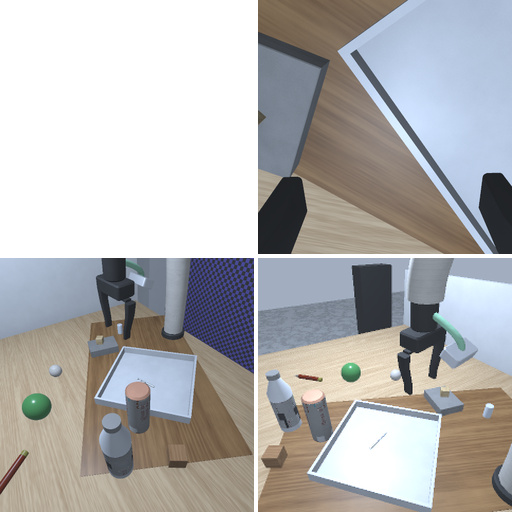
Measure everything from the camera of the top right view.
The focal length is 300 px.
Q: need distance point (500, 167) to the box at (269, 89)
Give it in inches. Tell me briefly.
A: About 8.0 inches.
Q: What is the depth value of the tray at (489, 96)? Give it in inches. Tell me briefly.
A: It's 9.2 inches away.
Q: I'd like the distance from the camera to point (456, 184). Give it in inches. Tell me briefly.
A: Somewhere near 10.7 inches.
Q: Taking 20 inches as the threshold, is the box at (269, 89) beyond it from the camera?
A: No.
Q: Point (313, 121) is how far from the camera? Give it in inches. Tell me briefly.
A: It's about 10.2 inches away.
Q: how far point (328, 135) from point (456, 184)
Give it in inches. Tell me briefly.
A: Approximately 4.9 inches.
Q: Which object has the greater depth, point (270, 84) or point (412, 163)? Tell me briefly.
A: Point (412, 163).
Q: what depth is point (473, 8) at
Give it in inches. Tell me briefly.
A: Looks like 8.2 inches.
